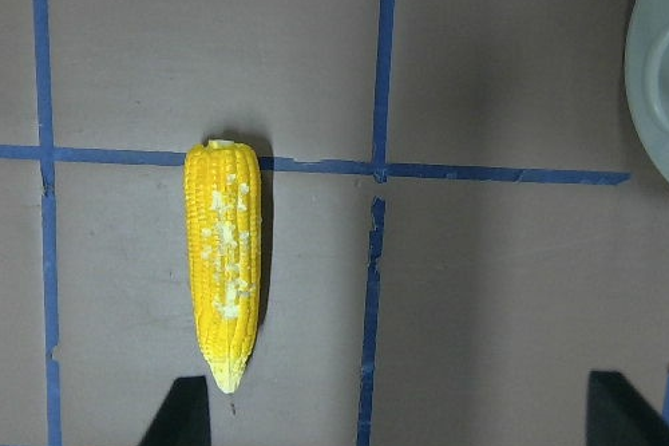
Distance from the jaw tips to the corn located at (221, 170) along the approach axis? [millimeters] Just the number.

244

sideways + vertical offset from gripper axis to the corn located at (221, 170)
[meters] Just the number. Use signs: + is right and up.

-0.09, 0.03

